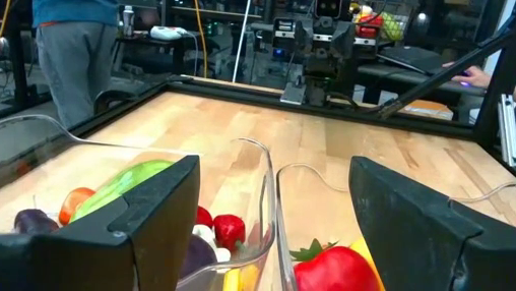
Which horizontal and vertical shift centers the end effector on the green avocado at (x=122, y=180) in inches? left: 4.5 inches, down: 3.6 inches
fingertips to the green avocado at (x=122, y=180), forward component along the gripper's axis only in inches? 5.5 inches
